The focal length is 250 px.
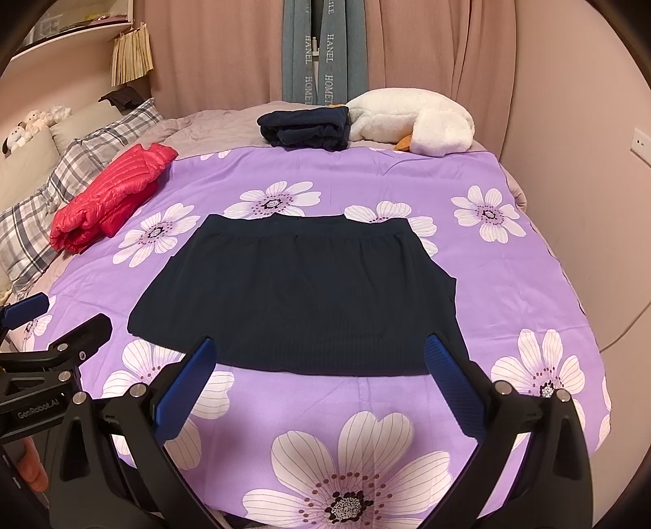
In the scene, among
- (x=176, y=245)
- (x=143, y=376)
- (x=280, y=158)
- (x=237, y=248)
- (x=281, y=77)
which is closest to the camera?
(x=143, y=376)

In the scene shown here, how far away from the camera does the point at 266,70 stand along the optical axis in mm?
1078

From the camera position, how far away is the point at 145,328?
0.339m

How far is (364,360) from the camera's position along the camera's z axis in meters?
0.312

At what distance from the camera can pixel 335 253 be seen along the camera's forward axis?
44.5 centimetres

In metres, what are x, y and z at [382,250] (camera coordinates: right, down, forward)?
(0.107, -0.025, 0.444)

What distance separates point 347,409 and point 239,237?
0.379 metres

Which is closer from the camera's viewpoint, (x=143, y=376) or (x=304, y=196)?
(x=143, y=376)

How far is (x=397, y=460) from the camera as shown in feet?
0.728

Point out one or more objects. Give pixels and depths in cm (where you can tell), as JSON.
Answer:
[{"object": "dark navy skirt", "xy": [301, 293], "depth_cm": 38.4}, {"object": "folded red puffer jacket", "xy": [110, 195]}, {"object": "folded navy garment", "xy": [305, 128], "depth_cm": 69.7}, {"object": "white plush goose", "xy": [411, 122], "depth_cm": 69.5}, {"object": "purple flowered bedspread", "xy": [407, 187], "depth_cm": 67.7}]

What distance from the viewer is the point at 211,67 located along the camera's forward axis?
1.047 meters

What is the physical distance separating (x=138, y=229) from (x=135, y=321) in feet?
1.267

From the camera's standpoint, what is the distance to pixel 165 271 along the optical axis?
42.2 centimetres

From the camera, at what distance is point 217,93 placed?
118.6 centimetres

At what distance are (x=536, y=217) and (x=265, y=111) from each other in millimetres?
1535

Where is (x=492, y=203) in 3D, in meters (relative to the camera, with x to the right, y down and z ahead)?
(0.518, -0.187, 0.624)

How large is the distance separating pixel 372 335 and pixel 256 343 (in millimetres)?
160
